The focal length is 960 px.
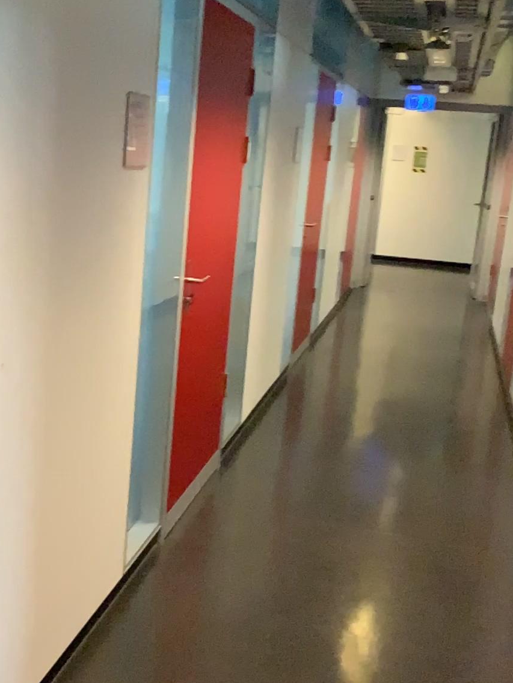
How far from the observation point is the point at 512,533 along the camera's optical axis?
4.31 meters

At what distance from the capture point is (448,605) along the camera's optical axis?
3.54m

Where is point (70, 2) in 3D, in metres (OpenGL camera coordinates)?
(-0.45, 0.82, -2.28)

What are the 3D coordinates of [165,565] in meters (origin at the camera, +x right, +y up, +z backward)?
(-0.35, -0.85, -3.66)

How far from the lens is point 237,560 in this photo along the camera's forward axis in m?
3.74

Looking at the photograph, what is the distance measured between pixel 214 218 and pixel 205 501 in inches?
50.0

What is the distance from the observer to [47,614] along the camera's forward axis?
8.82ft

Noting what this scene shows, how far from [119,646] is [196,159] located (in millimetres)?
1920

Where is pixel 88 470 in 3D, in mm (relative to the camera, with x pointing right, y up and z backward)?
(-508, -390, -2872)

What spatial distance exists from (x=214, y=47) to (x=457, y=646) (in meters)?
2.45

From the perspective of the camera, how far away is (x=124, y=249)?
298 centimetres

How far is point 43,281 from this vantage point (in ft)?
7.73

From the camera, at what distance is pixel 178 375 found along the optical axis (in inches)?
156

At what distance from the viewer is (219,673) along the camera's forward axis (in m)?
2.94

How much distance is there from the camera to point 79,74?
2.40m
